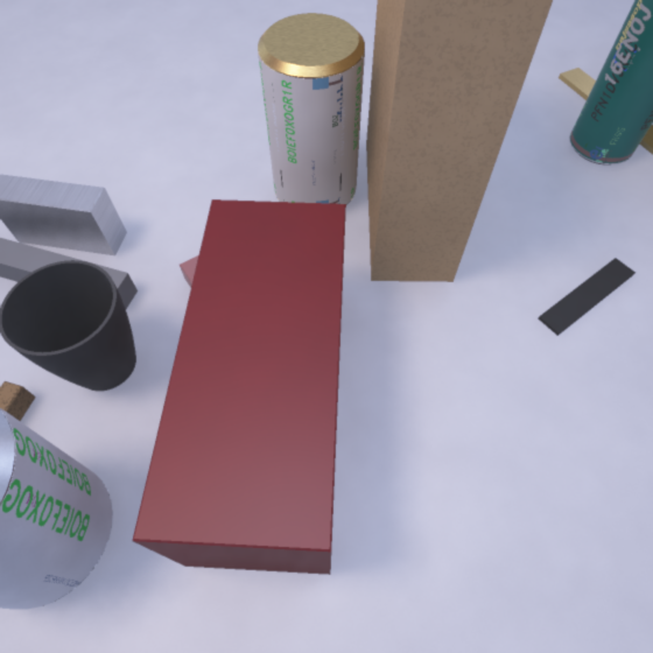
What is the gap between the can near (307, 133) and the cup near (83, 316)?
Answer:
around 144 millimetres
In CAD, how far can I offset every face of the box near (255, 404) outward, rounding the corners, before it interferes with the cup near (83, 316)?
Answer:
around 44 millimetres
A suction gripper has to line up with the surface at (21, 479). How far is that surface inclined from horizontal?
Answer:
around 90°
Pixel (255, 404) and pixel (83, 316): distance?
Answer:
around 161 millimetres
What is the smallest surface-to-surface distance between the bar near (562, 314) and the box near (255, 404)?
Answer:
around 134 millimetres
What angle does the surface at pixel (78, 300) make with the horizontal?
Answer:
around 81°
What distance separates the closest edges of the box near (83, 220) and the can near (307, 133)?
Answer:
around 118 millimetres
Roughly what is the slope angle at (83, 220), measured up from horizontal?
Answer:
around 90°
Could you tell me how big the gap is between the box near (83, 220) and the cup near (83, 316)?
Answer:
around 61 millimetres
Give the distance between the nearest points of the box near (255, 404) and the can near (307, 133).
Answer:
around 67 millimetres
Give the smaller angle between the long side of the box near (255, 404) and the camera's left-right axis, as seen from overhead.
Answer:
around 87°
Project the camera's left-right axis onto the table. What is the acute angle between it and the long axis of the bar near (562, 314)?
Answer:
around 37°
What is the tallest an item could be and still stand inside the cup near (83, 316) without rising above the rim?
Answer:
around 64 millimetres
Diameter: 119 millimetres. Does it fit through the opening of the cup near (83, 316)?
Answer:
no
